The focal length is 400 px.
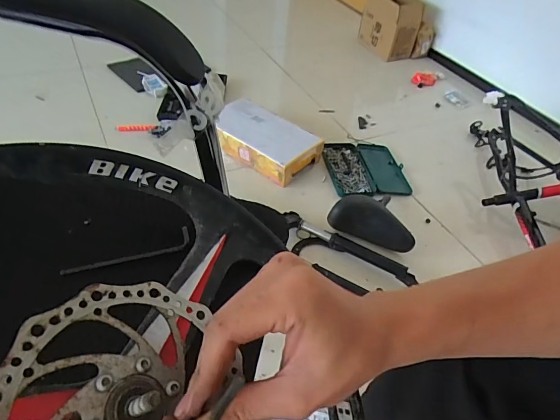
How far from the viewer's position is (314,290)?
7.52 inches

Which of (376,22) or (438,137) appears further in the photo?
(376,22)

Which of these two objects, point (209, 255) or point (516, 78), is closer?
point (209, 255)

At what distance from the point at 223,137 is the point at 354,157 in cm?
43.0

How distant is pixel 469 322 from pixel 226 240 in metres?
0.217

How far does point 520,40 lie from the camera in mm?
1293

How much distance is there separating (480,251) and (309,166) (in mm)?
554

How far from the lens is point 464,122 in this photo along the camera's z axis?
1586 mm

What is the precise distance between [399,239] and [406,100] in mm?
855

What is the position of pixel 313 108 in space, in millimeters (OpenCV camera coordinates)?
(140, -425, 1652)

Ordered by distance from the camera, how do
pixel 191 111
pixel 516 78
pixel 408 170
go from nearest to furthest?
pixel 191 111 < pixel 408 170 < pixel 516 78

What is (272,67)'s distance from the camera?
176.3 centimetres

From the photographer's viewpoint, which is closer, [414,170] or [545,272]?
[545,272]

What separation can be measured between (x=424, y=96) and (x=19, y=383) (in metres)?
1.735

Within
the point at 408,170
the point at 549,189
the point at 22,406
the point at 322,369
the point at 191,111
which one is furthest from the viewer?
the point at 408,170

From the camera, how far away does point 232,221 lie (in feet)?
1.289

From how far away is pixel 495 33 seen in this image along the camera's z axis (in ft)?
4.515

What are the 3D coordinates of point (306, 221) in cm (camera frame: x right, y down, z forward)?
(7.1, 3.1, 104.4)

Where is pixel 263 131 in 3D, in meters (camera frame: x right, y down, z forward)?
(-0.054, -0.252, 1.268)

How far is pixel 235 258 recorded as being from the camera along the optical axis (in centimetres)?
37.7

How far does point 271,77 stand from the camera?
1.735m

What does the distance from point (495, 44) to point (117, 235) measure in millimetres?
1509

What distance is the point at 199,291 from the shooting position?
0.334 m
